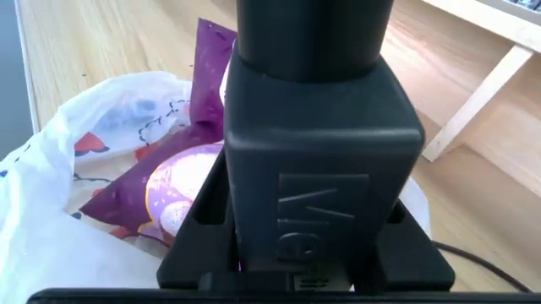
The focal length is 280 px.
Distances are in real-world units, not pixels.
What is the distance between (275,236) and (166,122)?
22.5 centimetres

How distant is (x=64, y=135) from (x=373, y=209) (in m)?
0.23

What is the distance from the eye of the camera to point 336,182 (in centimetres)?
5.4

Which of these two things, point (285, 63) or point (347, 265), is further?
point (347, 265)

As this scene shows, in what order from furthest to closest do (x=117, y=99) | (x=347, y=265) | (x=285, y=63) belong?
(x=117, y=99) → (x=347, y=265) → (x=285, y=63)

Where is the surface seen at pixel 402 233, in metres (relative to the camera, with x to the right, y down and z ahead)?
(0.038, 0.023, 0.078)

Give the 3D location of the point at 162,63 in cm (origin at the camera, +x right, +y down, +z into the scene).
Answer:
(-14.5, -11.8, 37.0)

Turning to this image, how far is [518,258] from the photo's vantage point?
0.30 metres

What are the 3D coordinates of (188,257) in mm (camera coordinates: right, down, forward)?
(-21, 27, 70)

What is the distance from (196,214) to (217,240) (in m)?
0.01

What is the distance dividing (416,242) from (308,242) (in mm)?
31

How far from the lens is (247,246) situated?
7.2 centimetres

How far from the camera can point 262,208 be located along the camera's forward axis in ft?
0.20

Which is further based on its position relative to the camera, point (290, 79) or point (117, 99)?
point (117, 99)

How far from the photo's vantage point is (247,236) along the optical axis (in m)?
0.07

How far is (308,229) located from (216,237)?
1.04 inches

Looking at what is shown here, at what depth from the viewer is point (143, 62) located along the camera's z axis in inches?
14.13

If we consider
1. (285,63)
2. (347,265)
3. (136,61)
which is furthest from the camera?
(136,61)

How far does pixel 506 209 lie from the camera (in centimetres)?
32.5

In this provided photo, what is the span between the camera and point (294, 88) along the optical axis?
0.06 metres

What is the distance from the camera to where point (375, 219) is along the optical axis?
0.06 metres

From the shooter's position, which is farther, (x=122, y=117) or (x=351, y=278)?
(x=122, y=117)

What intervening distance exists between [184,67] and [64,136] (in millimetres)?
209
